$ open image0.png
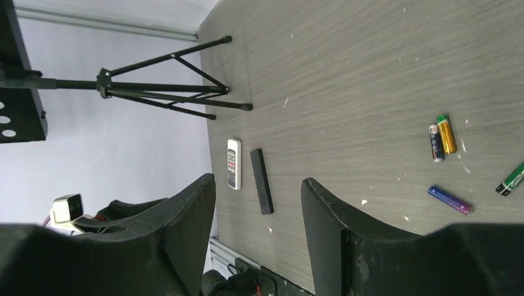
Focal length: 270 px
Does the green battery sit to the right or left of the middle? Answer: right
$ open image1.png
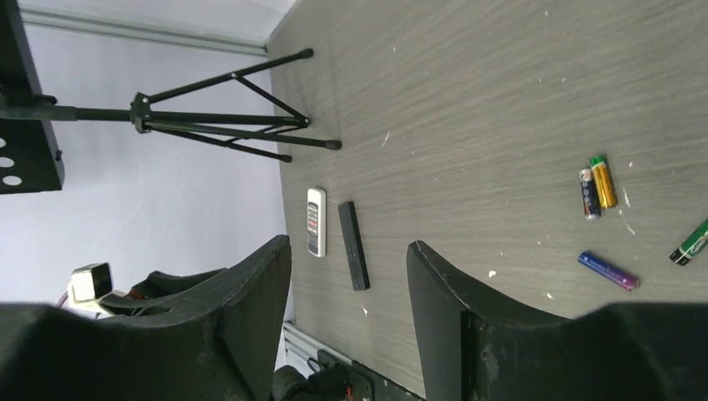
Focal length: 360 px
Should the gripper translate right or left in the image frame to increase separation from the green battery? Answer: left
